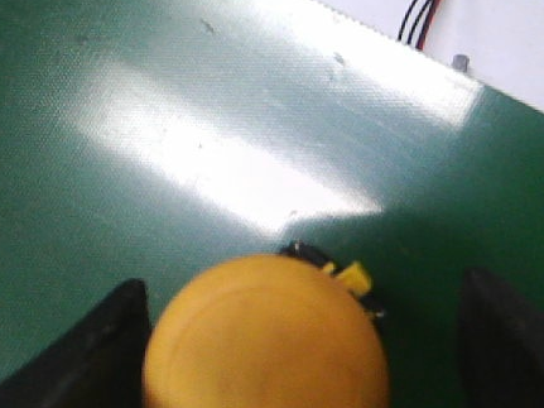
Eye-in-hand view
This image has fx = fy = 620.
1. Estimate the distance from the camera to the point at (290,398). Give it in meters.
About 0.095 m.
2. need distance the point at (367,113) to the point at (462,305)
Give it in meters.
They're about 0.075 m apart.
3. Give the 3D distance separating the point at (532,246) and the point at (523,340). Give it in meters.
About 0.084 m apart.
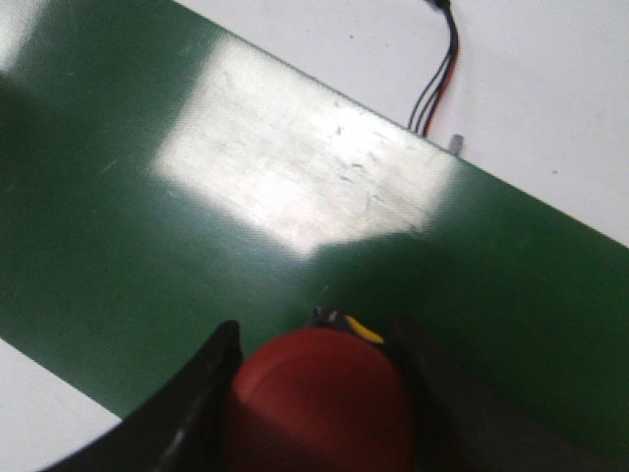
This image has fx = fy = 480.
4. Estimate the distance from the camera to the point at (146,37). Give it in meters.
About 0.193 m.
5. need distance the point at (499,296) to the point at (345,341)
Give it in meters.
They're about 0.105 m apart.
6. Give the 3D distance separating the point at (437,231) and the point at (424,233). Give it in meters.
About 0.005 m apart.
